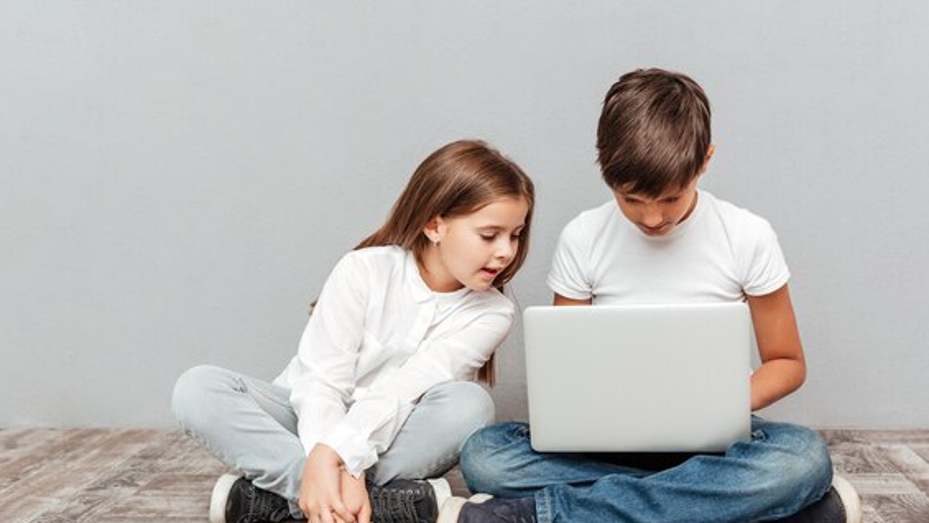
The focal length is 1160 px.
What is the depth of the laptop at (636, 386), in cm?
144.1
